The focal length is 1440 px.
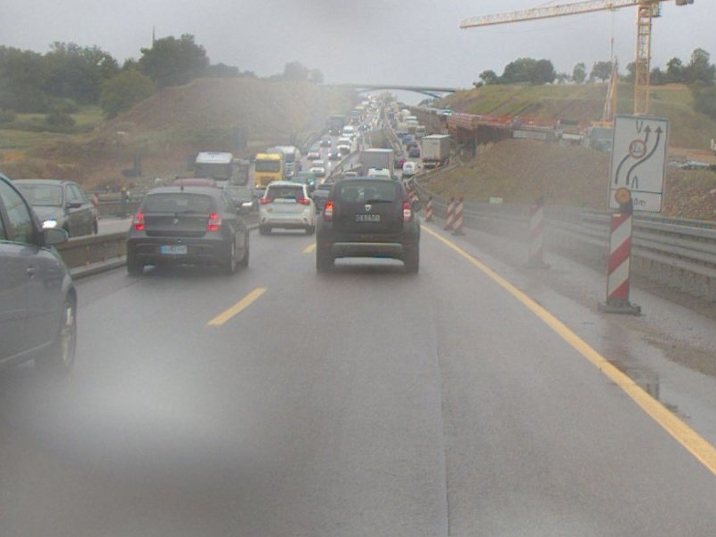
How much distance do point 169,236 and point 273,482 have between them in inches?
605

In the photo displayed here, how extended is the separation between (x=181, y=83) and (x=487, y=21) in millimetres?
7684

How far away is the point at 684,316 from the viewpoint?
58.4 feet

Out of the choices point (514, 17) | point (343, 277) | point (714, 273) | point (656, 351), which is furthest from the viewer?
point (514, 17)

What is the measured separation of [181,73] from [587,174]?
7.45m

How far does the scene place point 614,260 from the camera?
698 inches

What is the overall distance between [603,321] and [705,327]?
1.26 meters

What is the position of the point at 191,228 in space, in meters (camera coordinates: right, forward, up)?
(-2.59, 22.55, 0.61)

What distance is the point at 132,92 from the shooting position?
73.0ft

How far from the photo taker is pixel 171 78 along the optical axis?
22474 mm

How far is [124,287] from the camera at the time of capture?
20.5 meters

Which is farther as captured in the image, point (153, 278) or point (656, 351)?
point (153, 278)

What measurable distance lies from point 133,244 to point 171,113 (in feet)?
6.66

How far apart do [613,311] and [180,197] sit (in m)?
7.80

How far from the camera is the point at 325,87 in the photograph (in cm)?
2391

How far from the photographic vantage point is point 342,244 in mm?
24191

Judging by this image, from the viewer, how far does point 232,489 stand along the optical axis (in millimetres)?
7181

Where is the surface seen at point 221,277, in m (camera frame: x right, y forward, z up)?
(-2.16, 22.88, -0.14)

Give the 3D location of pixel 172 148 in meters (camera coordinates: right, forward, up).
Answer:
(-2.89, 22.44, 1.79)

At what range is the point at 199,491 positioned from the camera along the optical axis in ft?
23.4

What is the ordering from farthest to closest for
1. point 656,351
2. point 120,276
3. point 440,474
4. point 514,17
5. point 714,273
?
1. point 514,17
2. point 120,276
3. point 714,273
4. point 656,351
5. point 440,474

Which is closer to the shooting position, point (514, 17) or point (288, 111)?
point (288, 111)

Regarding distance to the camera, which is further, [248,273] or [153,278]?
[248,273]
